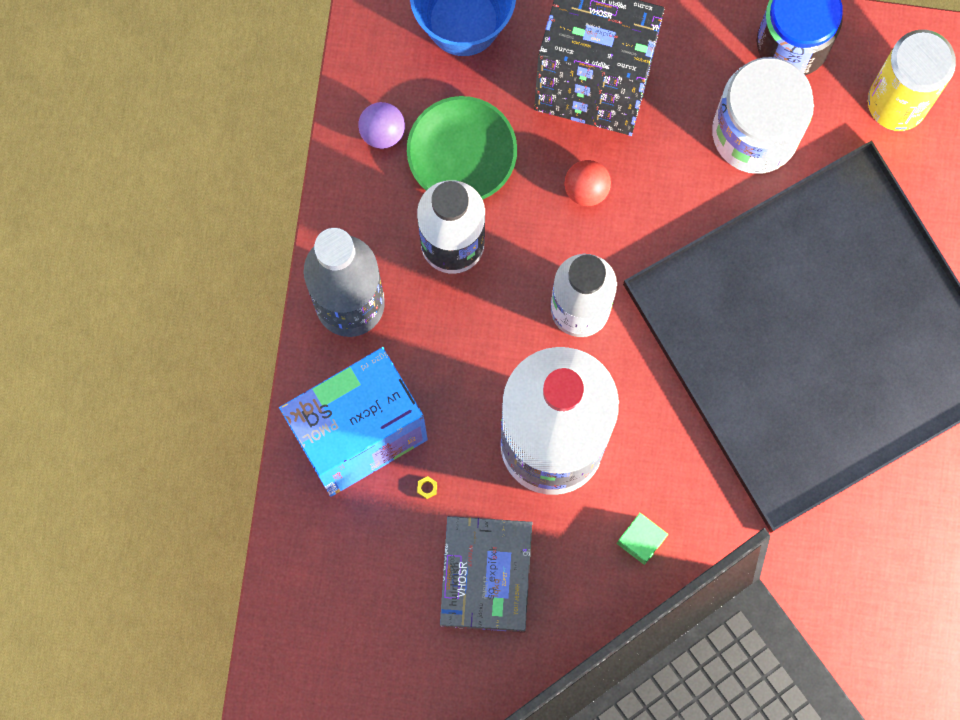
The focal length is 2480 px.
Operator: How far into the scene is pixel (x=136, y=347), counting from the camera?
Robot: 2.94 metres
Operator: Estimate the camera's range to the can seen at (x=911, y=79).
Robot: 2.03 metres
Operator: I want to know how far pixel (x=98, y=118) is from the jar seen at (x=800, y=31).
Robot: 1.17 metres
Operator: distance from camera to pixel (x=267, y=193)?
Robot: 2.97 metres
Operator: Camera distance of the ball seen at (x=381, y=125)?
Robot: 2.12 metres
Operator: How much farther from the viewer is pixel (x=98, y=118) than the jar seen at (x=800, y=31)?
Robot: 0.92 metres
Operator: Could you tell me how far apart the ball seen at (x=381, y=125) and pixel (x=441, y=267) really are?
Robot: 0.13 metres
